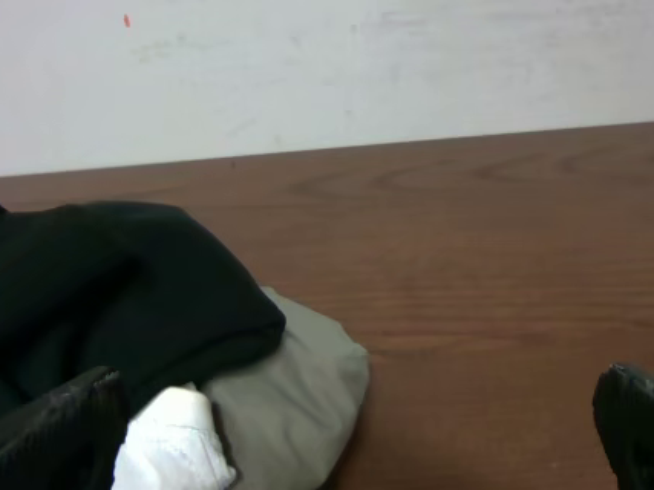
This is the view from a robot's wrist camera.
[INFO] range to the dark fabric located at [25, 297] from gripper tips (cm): 15.4
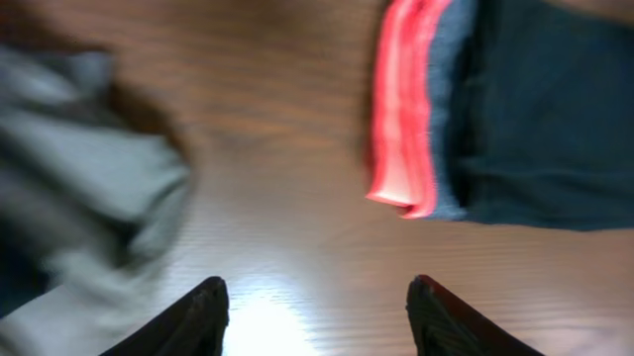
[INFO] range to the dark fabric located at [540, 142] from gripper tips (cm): 26.7
